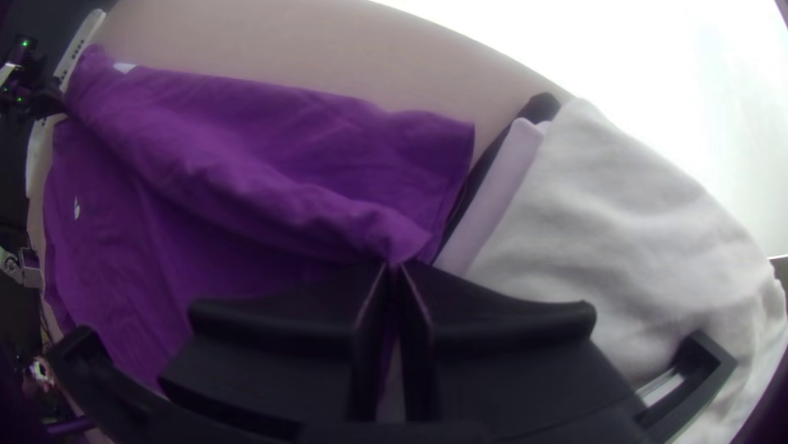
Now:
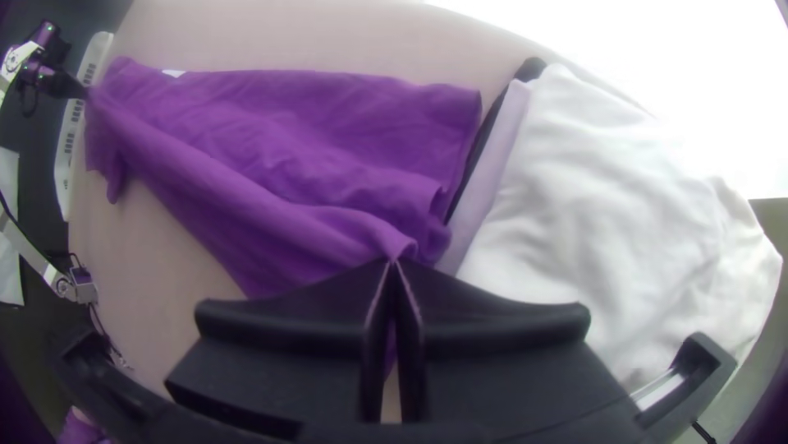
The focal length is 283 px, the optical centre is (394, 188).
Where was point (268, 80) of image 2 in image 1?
[214, 87]
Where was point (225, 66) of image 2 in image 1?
[183, 65]
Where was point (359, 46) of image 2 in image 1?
[326, 59]
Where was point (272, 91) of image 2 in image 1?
[214, 100]
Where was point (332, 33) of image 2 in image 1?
[299, 41]
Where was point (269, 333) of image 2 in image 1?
on the gripper
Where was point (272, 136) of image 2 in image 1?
[197, 155]
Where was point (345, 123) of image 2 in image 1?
[283, 153]
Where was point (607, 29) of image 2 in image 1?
[624, 75]
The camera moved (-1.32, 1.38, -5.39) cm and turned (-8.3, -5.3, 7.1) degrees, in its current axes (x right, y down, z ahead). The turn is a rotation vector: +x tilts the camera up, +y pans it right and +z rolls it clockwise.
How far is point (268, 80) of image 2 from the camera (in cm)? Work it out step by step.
Same point in image 1: (214, 87)
Lens distortion: too large to triangulate
Estimated depth ≈ 21.6 cm
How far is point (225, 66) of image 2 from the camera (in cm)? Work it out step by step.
Same point in image 1: (183, 65)
Lens distortion: too large to triangulate
Estimated depth ≈ 25.5 cm
